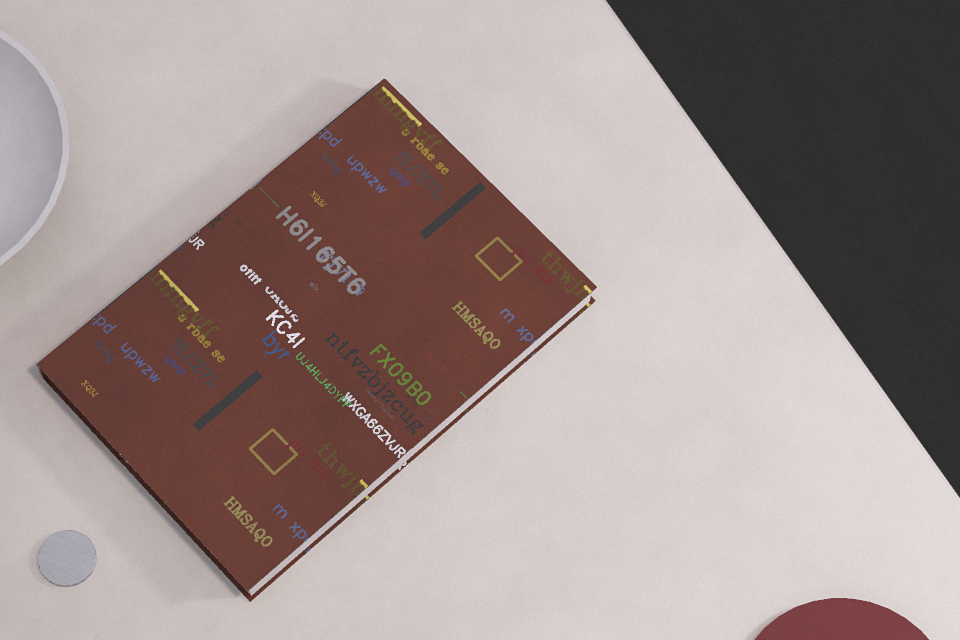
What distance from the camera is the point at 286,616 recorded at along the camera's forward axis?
1.161 meters

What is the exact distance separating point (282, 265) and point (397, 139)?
0.254ft

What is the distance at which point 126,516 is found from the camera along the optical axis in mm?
1177

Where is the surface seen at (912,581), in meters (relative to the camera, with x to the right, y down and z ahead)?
(0.181, 0.109, 1.168)

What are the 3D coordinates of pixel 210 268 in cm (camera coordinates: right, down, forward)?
(-11.6, -2.2, 120.1)

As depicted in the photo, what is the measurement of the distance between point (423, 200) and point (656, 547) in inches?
7.17

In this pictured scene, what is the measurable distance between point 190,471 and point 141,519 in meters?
0.031

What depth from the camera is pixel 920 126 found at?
5.583ft

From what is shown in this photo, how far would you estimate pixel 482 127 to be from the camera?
1.244 metres

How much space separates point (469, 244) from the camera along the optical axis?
3.954 ft

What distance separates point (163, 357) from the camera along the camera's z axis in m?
1.186

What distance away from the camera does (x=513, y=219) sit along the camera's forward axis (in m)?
1.210

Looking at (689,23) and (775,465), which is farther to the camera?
(689,23)

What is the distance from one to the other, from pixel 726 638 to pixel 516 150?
239 millimetres

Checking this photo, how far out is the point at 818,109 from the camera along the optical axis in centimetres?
184.5

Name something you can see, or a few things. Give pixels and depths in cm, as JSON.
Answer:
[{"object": "coin", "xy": [67, 558], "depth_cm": 116.8}]

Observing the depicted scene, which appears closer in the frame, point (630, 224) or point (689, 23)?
point (630, 224)

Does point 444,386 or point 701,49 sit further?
point 701,49
